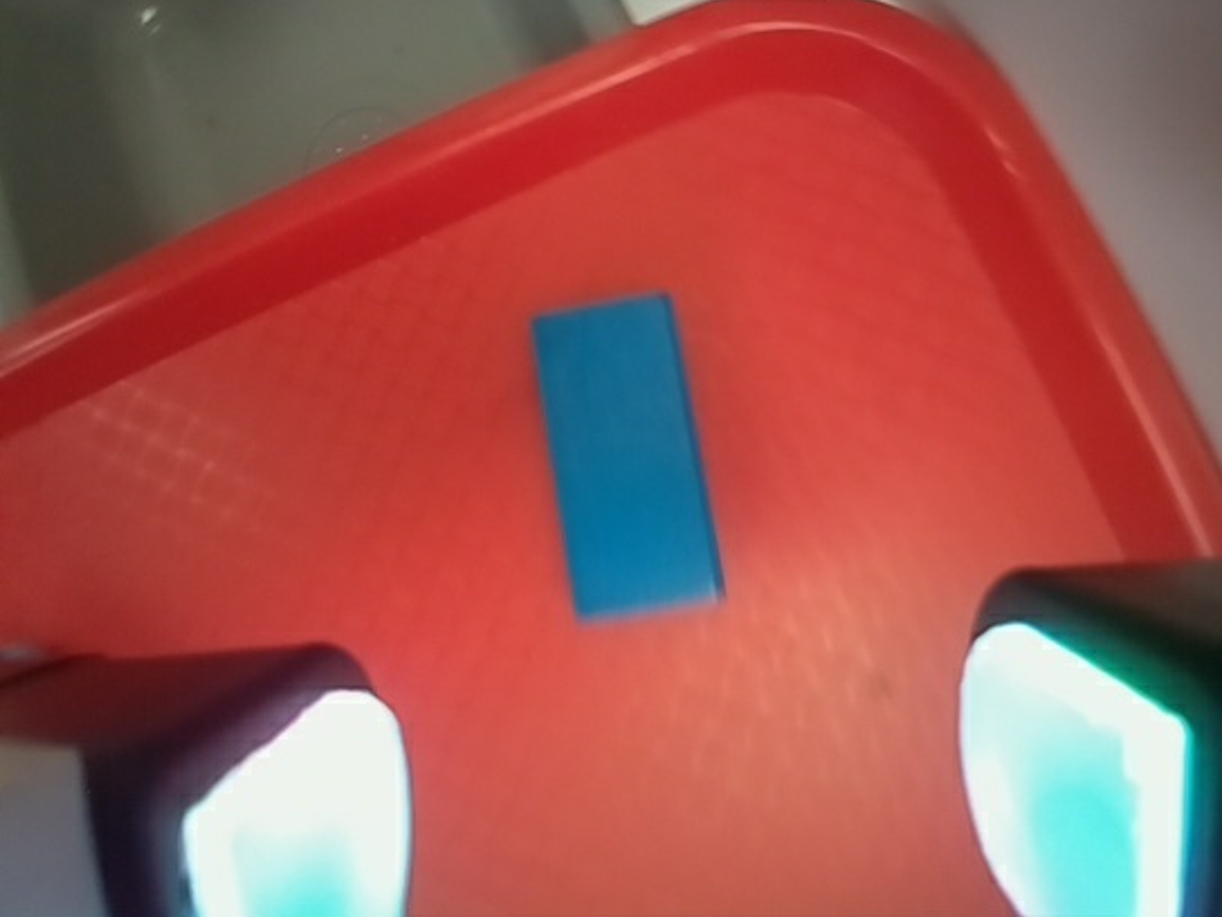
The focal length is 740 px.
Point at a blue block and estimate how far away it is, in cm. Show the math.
Location: (641, 547)
Edge pixels: (597, 307), (652, 610)
Size in pixels = sqrt((652 - 597)^2 + (610 - 307)^2) = 308 px
Actual size ≈ 6.2 cm
Depth = focal length * actual size / size in pixels = 740 * 6.2 / 308 = 14.9 cm
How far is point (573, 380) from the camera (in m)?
0.152
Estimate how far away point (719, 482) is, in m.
0.161
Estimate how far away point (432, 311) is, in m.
0.164
